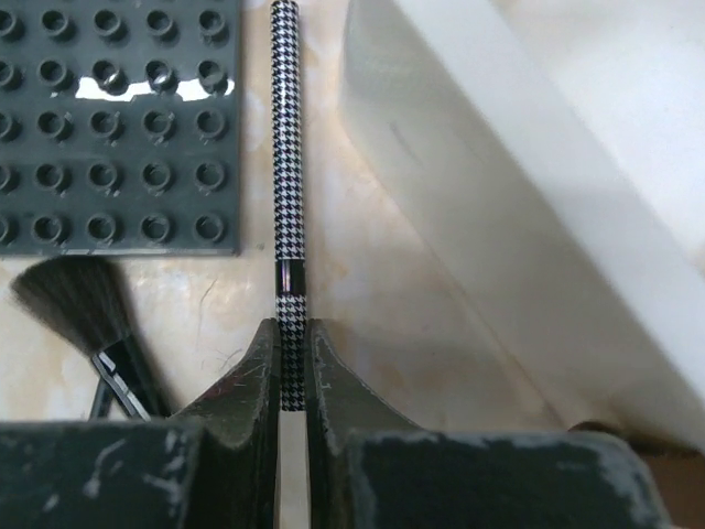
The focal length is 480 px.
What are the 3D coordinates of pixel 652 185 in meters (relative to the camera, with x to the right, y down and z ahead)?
(0.094, -0.025, 0.158)

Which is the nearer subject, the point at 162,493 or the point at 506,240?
the point at 162,493

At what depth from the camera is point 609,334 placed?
9.4 centimetres

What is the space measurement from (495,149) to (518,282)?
0.135 feet

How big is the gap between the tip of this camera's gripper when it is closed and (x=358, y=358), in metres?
0.022

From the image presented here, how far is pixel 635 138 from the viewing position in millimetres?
158

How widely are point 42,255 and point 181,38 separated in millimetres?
80

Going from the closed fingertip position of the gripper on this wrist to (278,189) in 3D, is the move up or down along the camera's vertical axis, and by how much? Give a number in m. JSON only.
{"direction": "up", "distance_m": 0.045}

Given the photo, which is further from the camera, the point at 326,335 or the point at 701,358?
the point at 326,335

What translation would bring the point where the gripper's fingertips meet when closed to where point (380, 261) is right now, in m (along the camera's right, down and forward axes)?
(0.026, -0.022, 0.008)

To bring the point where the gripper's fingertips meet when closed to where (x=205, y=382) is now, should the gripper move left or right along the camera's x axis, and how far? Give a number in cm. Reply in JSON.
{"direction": "left", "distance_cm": 2.9}

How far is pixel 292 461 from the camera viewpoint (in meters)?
0.111

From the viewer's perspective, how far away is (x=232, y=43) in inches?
5.78

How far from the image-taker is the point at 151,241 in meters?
0.138

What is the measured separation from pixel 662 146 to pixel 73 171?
0.606 ft

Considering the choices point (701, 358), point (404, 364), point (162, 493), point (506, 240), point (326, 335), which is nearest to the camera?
point (162, 493)

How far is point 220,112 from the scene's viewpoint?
142 millimetres

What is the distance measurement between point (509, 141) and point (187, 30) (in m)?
0.114

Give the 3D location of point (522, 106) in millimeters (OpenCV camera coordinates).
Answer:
(29, -27, 84)

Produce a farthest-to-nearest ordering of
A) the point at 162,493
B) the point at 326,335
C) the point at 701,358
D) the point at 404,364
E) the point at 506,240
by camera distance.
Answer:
the point at 404,364, the point at 326,335, the point at 506,240, the point at 701,358, the point at 162,493

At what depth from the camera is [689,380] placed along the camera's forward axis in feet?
0.271

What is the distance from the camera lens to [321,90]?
15.8 cm

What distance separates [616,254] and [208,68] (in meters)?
0.124

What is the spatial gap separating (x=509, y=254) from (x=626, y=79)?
9.2 centimetres

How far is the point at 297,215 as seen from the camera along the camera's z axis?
146 mm

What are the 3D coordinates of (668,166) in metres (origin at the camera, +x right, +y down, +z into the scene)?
(0.099, -0.031, 0.158)

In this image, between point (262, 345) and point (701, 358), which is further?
point (262, 345)
